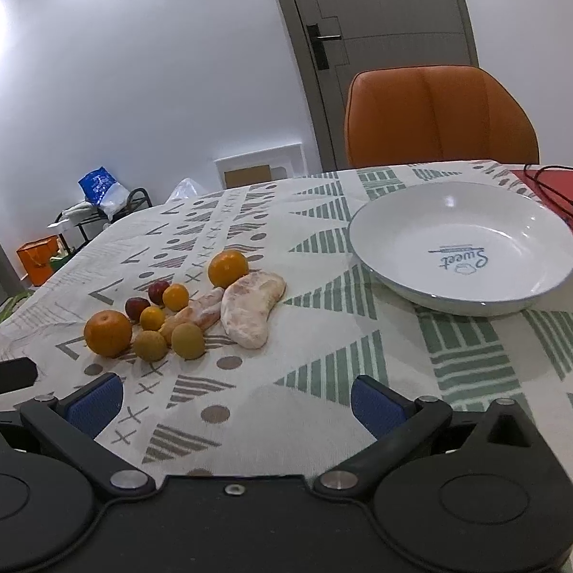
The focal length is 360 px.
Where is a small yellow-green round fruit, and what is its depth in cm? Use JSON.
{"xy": [189, 345], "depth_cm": 26.2}
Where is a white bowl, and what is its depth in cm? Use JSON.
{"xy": [457, 248], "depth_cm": 27.4}
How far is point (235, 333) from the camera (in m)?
0.26
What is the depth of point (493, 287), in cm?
22.0
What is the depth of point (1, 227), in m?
2.33
